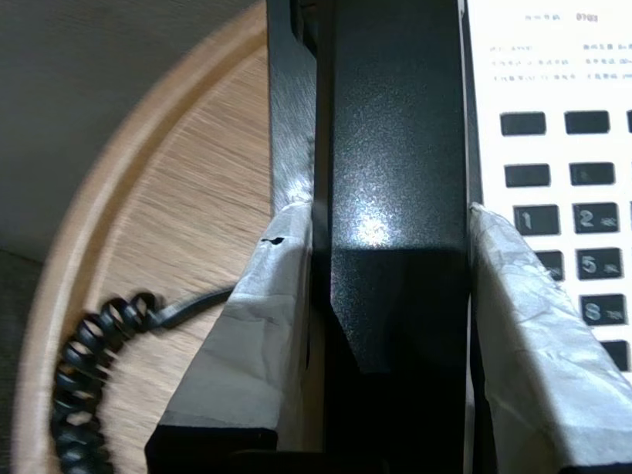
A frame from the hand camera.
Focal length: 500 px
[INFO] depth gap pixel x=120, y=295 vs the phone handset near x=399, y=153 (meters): 0.111
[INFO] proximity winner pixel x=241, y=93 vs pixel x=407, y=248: pixel x=407, y=248
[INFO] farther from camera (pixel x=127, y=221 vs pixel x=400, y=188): pixel x=127, y=221
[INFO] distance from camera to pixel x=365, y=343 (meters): 0.090
